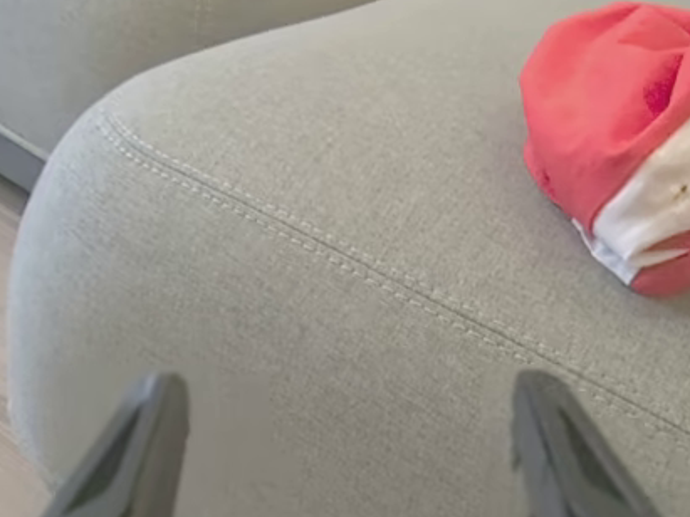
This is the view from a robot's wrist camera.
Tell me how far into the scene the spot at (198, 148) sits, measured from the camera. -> ~38.2 centimeters
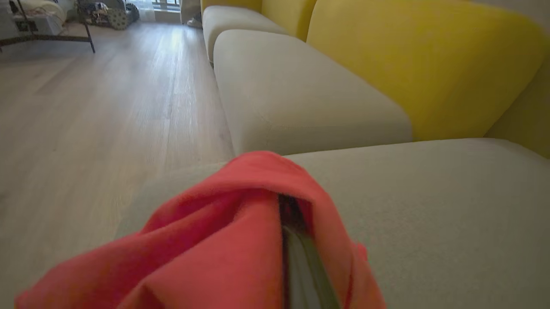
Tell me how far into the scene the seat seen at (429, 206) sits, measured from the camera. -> ~33.2 centimeters
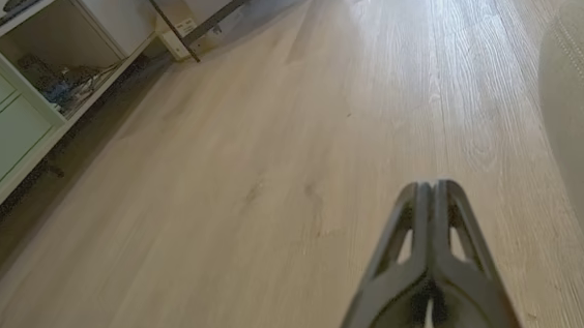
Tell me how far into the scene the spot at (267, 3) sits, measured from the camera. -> ~249.1 centimeters
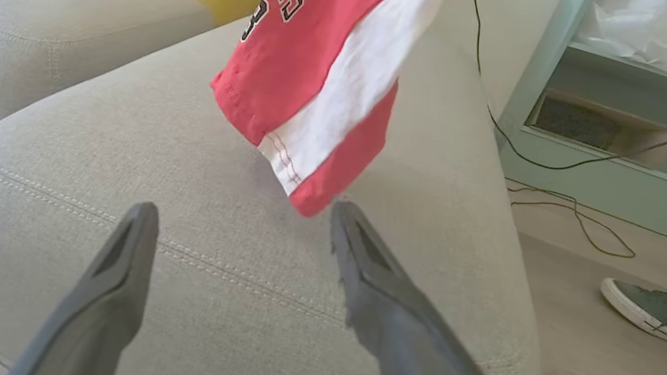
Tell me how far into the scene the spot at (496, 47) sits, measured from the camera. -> ~137.9 centimeters
